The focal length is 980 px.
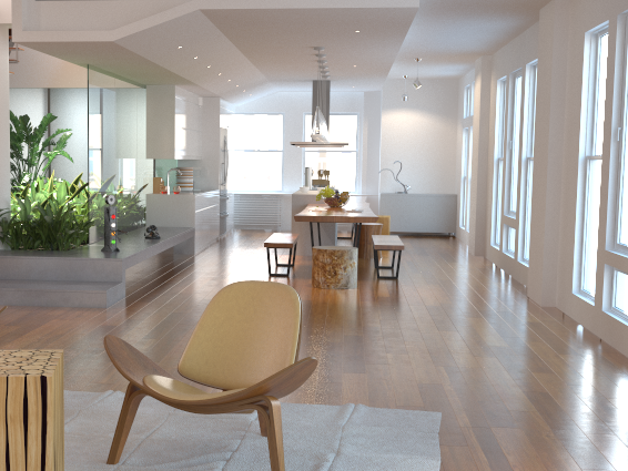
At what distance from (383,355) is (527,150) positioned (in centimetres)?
504

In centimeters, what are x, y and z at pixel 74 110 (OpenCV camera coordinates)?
(-339, -179, 1380)

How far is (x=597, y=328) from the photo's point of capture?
7.54m

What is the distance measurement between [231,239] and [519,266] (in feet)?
19.8

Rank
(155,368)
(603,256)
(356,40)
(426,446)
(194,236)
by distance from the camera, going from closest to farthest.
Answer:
(155,368), (426,446), (603,256), (356,40), (194,236)

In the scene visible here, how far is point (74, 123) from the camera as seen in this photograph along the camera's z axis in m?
13.8

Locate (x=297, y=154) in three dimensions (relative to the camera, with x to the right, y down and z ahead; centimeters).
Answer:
(-31, -148, 1817)

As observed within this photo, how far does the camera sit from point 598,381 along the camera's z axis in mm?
5956

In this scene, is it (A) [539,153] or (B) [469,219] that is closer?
(A) [539,153]

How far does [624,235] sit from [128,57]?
16.1ft

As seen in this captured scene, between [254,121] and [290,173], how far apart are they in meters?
1.18

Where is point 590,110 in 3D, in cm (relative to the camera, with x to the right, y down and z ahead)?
(223, -101, 828)

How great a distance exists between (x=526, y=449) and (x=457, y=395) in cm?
102

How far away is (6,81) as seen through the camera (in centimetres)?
955

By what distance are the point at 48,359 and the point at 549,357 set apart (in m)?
3.97

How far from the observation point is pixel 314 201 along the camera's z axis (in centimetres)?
1334

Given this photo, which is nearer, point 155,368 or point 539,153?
point 155,368

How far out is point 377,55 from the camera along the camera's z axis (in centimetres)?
1186

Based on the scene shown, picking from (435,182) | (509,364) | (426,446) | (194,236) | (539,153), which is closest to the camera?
(426,446)

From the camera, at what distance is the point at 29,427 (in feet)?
11.0

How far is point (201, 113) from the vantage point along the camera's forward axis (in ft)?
50.7

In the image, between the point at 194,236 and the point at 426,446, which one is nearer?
the point at 426,446

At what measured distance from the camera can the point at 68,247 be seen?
398 inches
